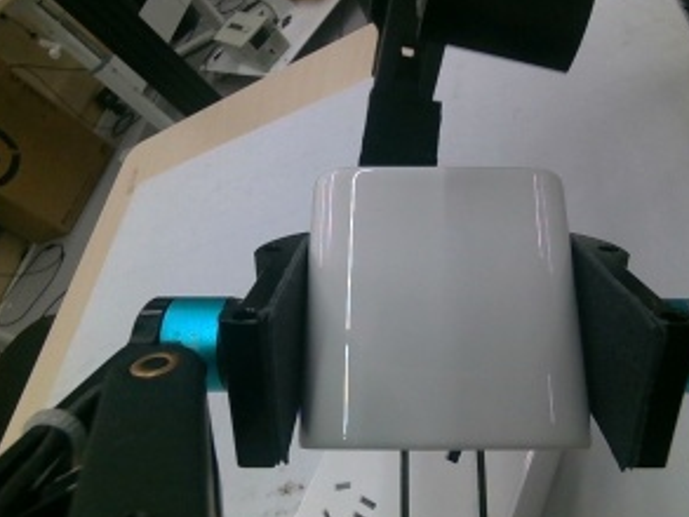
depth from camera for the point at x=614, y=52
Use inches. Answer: 11.4 inches.
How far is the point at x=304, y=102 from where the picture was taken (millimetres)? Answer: I'd say 482 millimetres.
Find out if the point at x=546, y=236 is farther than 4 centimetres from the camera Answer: yes
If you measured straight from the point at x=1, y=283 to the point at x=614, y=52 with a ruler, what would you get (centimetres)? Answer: Close to 269.9 centimetres.
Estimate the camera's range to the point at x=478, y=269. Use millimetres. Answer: The camera is 88 millimetres from the point at x=478, y=269.
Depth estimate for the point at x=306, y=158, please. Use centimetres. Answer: Depth: 40.9 centimetres.
